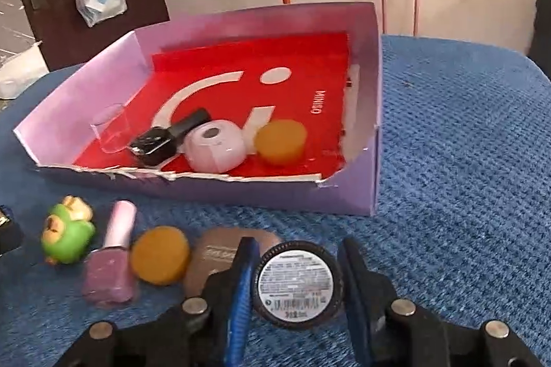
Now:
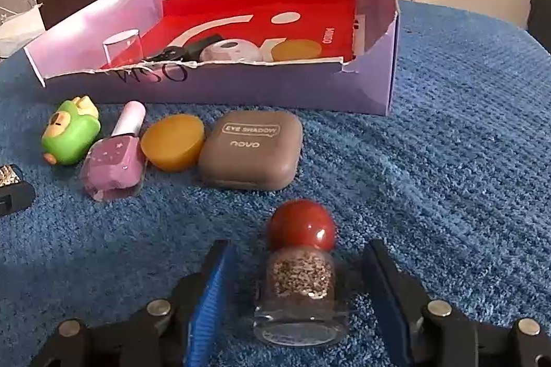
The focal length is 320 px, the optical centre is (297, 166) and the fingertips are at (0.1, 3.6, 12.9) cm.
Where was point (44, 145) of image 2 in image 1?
[44, 249]
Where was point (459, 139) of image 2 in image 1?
[446, 241]
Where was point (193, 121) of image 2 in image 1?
[177, 237]
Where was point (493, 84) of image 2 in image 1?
[493, 154]
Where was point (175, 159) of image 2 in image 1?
[163, 279]
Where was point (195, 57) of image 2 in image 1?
[179, 141]
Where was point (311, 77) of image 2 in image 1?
[287, 192]
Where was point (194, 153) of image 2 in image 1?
[179, 272]
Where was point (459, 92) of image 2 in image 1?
[454, 172]
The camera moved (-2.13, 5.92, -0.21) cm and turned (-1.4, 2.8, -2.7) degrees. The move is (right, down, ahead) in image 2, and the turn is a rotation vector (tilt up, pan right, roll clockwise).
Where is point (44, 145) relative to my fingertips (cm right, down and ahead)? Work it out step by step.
Match in image 1: (44, 249)
Lens distortion: too large to triangulate
Estimated depth ~ 16.1 cm
Right of the camera ~ -16.5 cm
Down from the camera ~ -1.4 cm
From the fingertips = (right, down, depth) - fingertips = (-16.5, -1.4, 16.1) - (0.1, 3.6, 12.9) = (-16.6, -5.0, 3.2) cm
Between the fingers? no
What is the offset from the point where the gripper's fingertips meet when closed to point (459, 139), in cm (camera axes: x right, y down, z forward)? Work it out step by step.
Match in image 1: (446, 241)
Lens distortion: too large to triangulate
Estimated depth ~ 17.2 cm
Right of the camera ~ 9.7 cm
Down from the camera ~ -1.6 cm
From the fingertips = (right, down, depth) - fingertips = (9.7, -1.6, 17.2) - (0.1, 3.6, 12.9) = (9.6, -5.2, 4.3) cm
Between the fingers? no
